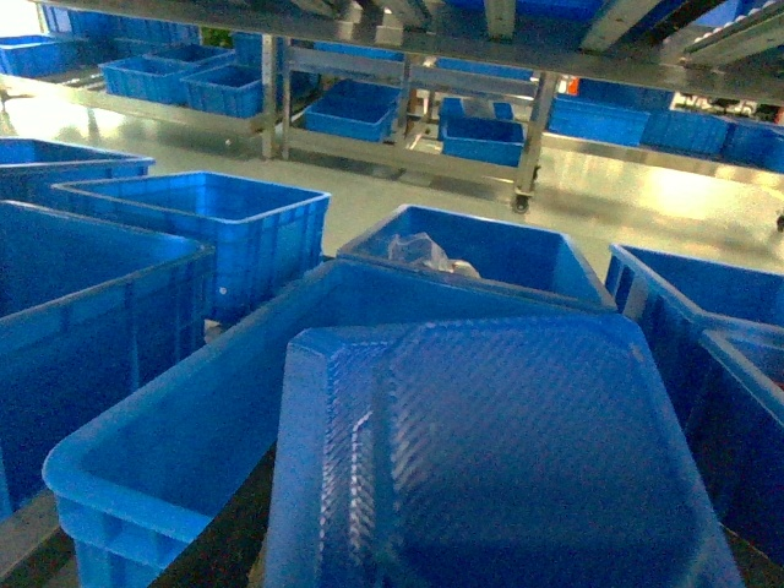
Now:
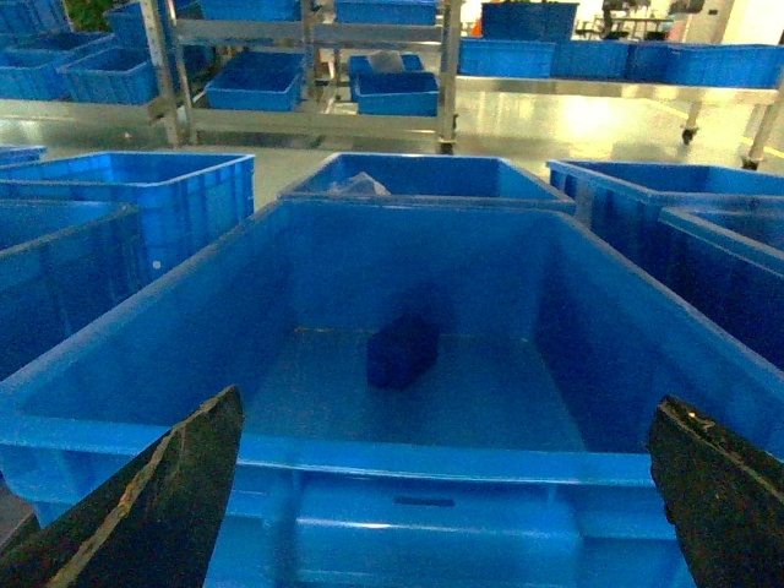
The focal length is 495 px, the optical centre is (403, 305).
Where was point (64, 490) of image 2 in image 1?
[95, 541]
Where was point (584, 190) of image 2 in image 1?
[638, 288]
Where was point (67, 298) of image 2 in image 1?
[140, 325]
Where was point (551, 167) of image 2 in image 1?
[613, 252]
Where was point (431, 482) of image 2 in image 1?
out of view
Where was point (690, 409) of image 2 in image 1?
on the gripper
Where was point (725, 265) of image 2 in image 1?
[752, 408]
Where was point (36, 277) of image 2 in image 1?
[118, 307]
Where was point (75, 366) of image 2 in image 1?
[126, 427]
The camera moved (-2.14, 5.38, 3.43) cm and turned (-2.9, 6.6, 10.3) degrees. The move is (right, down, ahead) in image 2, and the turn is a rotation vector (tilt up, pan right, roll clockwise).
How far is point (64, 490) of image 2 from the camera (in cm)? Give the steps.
Match in image 1: (95, 541)
Lens distortion: small
With the camera's turn undone = (95, 541) rotated by (2.9, -6.6, -10.3) degrees = (69, 586)
Parallax in y = 586 − 490 = 96 px
Pixels from centre = 586 − 305 = 281 px
Depth = (focal length × move down − pixels from centre × move ahead) / parallax = (495 × 5.38 − 281 × 3.43) / 96 = (2663.1 − 963.83) / 96 = 1699.27 / 96 = 17.7 cm
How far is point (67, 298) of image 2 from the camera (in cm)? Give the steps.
Match in image 1: (140, 325)
Lens distortion: small
With the camera's turn undone = (140, 325) rotated by (2.9, -6.6, -10.3) degrees = (69, 356)
Parallax in y = 356 − 298 = 58 px
Pixels from centre = 356 − 305 = 51 px
Depth = (focal length × move down − pixels from centre × move ahead) / parallax = (495 × 5.38 − 51 × 3.43) / 58 = (2663.1 − 174.93) / 58 = 2488.17 / 58 = 42.9 cm
